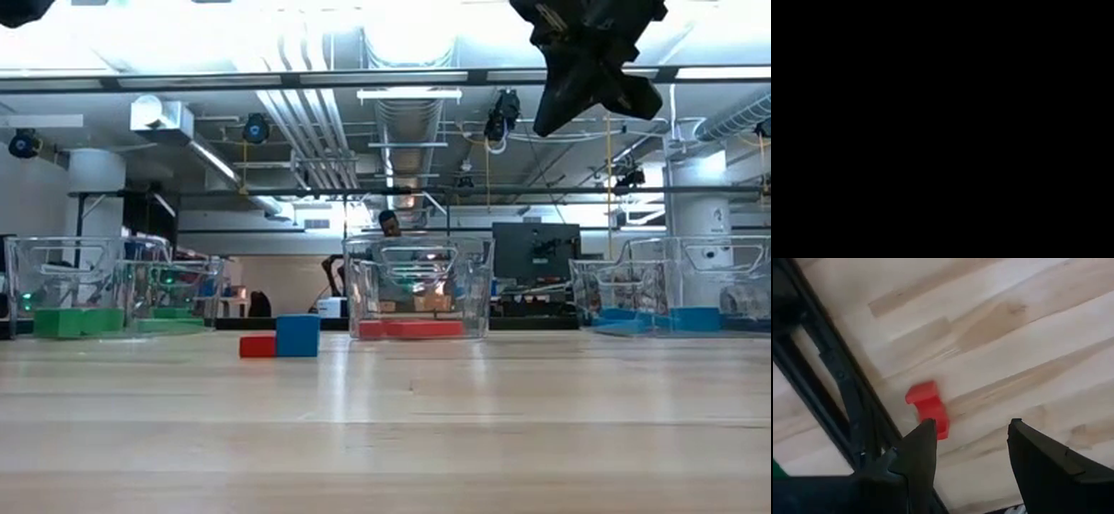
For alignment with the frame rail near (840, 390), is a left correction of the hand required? Yes
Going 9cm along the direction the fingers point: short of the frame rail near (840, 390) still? Yes
